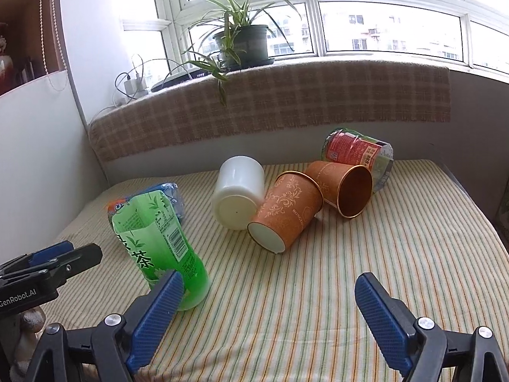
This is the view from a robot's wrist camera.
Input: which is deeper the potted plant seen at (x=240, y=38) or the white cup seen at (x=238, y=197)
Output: The potted plant.
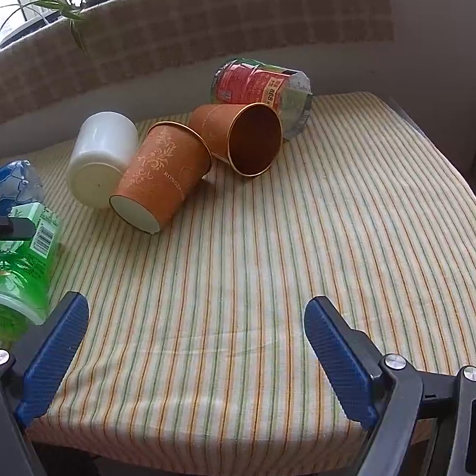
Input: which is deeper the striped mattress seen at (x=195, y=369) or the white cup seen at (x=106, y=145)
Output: The white cup.
